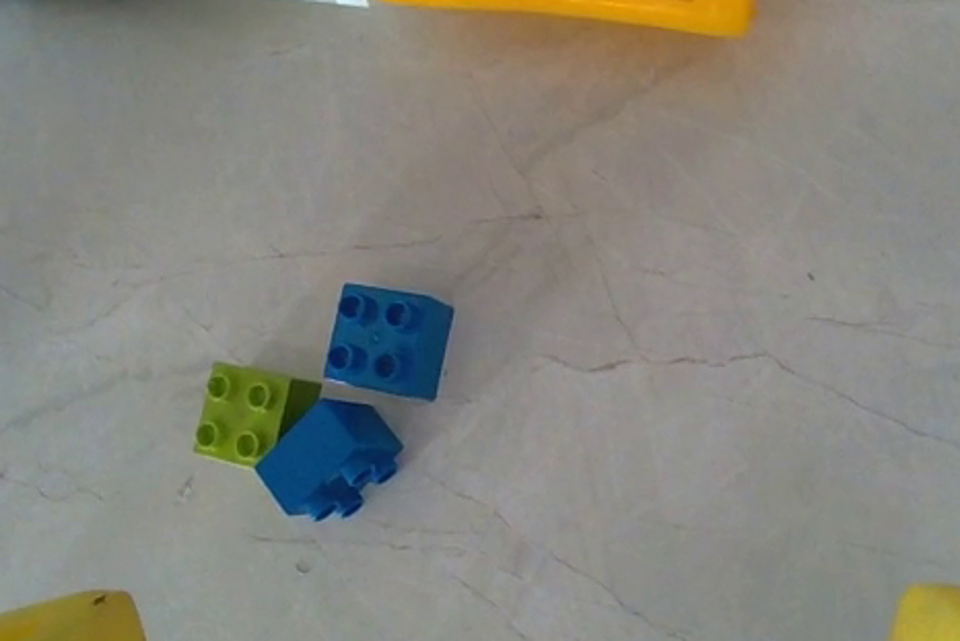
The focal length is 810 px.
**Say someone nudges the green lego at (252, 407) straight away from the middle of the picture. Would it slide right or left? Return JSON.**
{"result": "left"}

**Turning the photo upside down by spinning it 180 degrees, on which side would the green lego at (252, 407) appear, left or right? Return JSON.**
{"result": "right"}

